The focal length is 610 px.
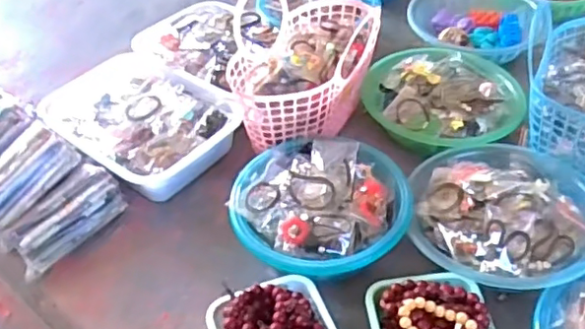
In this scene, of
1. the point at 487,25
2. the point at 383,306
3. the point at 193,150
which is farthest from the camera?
the point at 487,25

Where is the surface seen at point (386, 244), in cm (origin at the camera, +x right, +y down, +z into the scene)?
(11.1, 9.4, 72.1)

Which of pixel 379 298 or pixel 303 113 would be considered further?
pixel 303 113

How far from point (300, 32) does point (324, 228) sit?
34.5cm

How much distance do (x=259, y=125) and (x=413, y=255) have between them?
0.275 meters

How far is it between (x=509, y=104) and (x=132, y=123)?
565 millimetres

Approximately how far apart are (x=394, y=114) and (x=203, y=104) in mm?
288

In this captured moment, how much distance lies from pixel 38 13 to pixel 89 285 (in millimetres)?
751

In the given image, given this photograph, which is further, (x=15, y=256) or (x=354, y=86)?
(x=354, y=86)

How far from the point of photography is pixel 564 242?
0.717 metres

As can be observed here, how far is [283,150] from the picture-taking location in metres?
0.846

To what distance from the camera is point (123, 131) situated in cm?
89.2

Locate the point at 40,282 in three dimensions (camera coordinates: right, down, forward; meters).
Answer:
(-0.323, 0.151, 0.786)

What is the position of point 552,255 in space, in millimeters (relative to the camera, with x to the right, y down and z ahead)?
(302, 106, 714)

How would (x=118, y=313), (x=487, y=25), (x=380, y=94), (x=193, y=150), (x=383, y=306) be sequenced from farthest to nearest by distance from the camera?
1. (x=487, y=25)
2. (x=380, y=94)
3. (x=193, y=150)
4. (x=118, y=313)
5. (x=383, y=306)

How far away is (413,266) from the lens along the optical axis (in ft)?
2.348

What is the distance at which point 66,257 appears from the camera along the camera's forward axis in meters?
0.808

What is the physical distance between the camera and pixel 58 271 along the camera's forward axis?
0.800 metres

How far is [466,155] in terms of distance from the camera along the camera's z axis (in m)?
0.827

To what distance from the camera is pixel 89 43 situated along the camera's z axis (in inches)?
44.97

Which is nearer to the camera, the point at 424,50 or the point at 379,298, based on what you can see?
the point at 379,298

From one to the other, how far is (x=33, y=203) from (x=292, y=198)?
1.118 feet

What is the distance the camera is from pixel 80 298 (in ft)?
2.528
